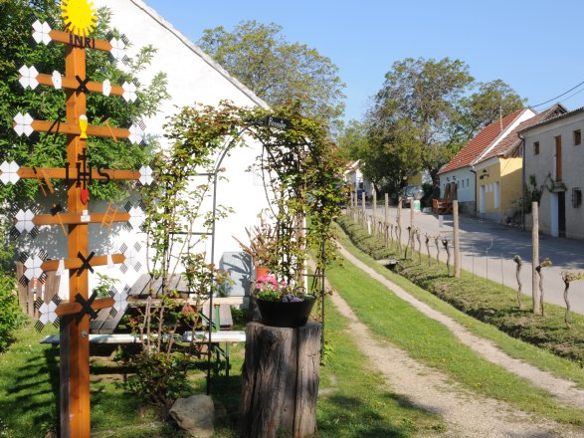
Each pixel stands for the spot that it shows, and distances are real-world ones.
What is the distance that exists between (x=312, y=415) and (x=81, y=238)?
2.49 metres

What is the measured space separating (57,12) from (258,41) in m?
24.8

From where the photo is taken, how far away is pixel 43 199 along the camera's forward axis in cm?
1157

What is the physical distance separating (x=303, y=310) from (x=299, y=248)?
269cm

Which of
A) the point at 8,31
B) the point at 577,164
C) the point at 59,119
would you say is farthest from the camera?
the point at 577,164

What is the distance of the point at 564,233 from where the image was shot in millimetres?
27591

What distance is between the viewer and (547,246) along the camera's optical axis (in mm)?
23328

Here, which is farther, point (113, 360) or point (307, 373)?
point (113, 360)

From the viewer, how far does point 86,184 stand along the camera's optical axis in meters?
4.98

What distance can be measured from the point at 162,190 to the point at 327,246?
2446 millimetres

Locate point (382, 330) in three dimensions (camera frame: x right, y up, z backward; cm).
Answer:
(153, -189, -1047)

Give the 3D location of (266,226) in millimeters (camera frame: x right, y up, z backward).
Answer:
(-465, -135, -11251)

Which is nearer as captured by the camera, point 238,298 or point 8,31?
point 238,298

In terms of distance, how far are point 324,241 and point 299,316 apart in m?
2.59

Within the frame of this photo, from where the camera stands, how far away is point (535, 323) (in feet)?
35.3

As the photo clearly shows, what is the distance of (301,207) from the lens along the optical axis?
320 inches

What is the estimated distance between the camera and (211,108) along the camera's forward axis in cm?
681

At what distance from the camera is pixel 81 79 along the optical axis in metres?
4.98

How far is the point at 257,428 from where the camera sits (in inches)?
211

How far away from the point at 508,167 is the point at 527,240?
10690 millimetres

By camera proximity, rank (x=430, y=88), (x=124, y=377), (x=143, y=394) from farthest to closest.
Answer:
(x=430, y=88) → (x=124, y=377) → (x=143, y=394)

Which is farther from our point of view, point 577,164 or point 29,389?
point 577,164

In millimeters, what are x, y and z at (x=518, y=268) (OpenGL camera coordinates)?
(4453, -967, -12089)
